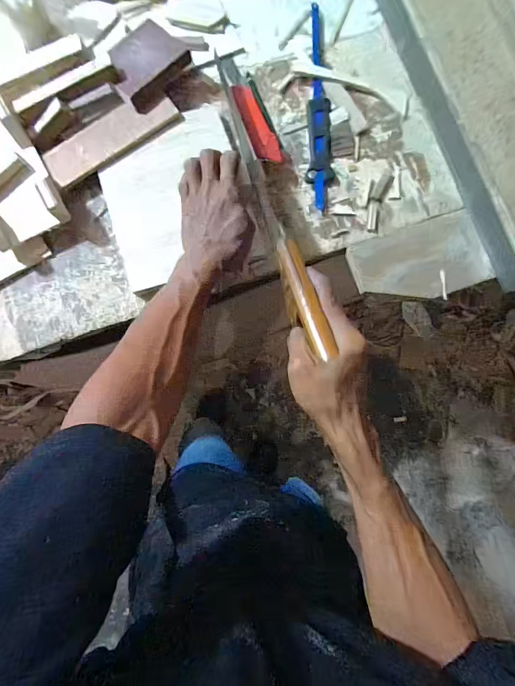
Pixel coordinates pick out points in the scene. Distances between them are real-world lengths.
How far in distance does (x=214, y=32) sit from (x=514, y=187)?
18.16 inches

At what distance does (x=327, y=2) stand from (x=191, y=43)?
209 millimetres

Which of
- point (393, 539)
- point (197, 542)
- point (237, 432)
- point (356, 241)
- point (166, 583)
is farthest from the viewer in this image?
point (237, 432)

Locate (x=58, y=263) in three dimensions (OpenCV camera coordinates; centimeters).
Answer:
(-25.5, -10.2, 45.7)

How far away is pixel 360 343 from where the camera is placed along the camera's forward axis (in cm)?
31.5

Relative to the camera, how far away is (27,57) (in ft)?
1.597

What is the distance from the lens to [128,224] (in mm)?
451

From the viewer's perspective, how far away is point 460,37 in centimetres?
51.0

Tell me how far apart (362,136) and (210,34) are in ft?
0.841

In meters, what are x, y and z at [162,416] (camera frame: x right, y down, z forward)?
(-0.077, 0.059, 0.287)

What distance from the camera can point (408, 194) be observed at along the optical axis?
487 millimetres

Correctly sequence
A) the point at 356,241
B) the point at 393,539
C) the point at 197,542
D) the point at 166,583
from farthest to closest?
the point at 356,241 > the point at 197,542 > the point at 166,583 > the point at 393,539

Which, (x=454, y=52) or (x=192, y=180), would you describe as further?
(x=454, y=52)

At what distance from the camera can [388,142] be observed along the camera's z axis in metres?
0.498

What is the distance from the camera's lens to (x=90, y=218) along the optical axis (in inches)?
18.22

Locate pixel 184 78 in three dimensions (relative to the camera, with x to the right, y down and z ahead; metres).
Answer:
(-0.101, -0.362, 0.490)

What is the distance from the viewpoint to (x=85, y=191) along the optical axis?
1.507 feet

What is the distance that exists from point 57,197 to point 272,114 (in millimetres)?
302

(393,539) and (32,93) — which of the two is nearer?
(393,539)

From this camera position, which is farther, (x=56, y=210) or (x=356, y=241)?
(x=356, y=241)

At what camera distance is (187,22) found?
0.495 meters

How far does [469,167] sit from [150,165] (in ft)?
1.364

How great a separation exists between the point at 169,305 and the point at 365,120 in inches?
15.27
